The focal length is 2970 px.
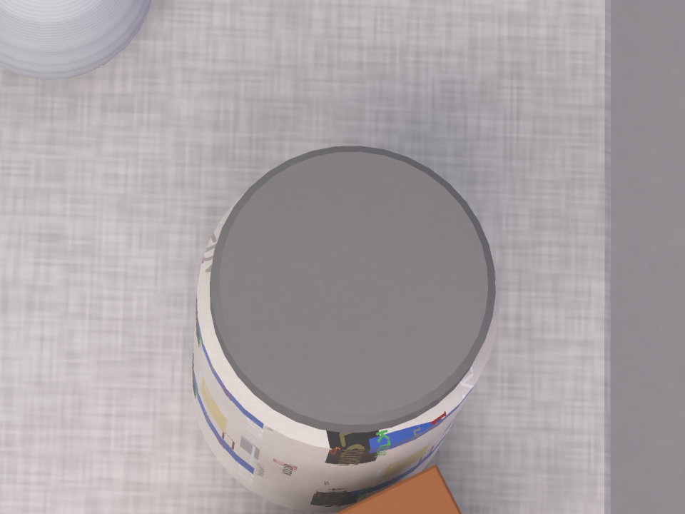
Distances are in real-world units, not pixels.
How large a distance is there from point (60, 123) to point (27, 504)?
107 millimetres

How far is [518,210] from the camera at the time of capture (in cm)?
82.9

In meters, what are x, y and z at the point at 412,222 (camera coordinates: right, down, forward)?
(0.016, -0.008, 0.691)

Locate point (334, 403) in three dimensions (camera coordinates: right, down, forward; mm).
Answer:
(-2, 34, 680)

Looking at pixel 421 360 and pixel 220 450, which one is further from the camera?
pixel 220 450

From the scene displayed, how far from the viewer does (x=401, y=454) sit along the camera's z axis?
2.374ft

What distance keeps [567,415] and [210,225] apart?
112 millimetres

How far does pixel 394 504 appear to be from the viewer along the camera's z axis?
725 millimetres

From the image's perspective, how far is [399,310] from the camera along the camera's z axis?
68.6cm

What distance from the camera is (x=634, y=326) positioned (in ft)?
5.830

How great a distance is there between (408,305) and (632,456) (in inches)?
42.89

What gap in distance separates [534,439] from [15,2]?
185 mm

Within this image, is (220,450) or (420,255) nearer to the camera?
(420,255)

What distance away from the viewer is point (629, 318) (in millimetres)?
1778

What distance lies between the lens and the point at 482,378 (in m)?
0.817

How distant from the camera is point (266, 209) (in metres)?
0.689

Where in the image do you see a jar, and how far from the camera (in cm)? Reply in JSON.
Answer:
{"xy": [340, 326], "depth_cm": 68.4}
